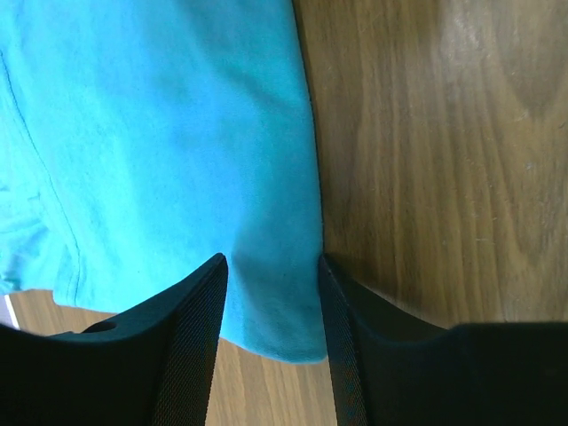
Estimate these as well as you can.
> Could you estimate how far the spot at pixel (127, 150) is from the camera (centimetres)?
approx. 18.8 centimetres
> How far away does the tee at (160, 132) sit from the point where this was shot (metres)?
approx. 0.171 metres
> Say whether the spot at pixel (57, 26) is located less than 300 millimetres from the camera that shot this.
yes
